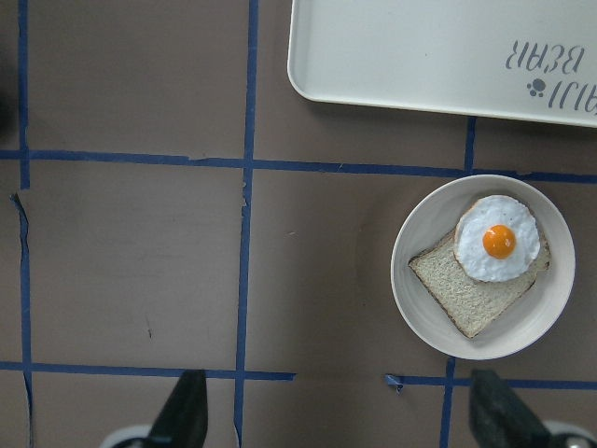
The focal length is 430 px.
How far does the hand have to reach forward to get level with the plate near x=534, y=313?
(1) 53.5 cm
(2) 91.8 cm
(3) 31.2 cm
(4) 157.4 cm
(3) 31.2 cm
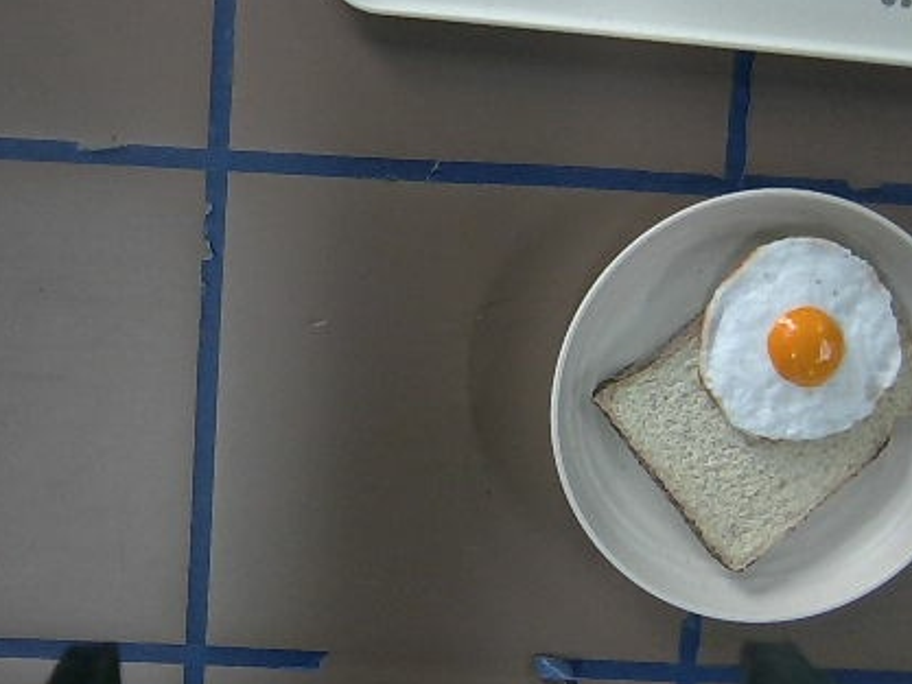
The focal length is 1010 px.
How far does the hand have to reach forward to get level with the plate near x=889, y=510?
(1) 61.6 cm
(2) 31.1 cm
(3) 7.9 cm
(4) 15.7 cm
(2) 31.1 cm
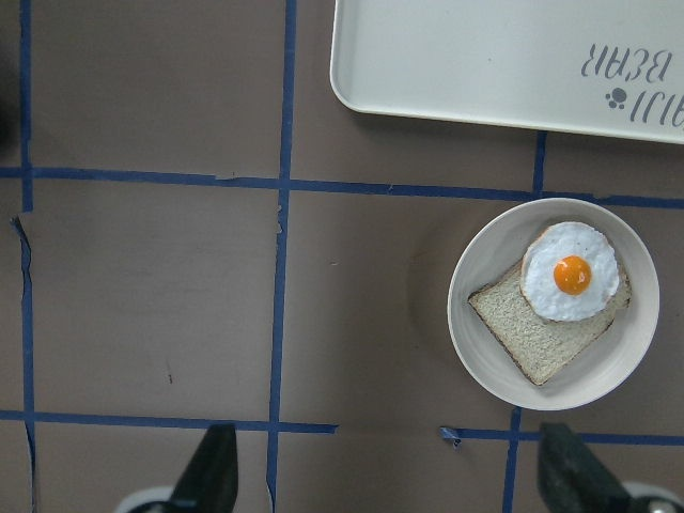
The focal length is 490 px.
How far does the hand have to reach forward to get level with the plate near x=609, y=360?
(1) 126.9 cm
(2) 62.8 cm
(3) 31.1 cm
(3) 31.1 cm
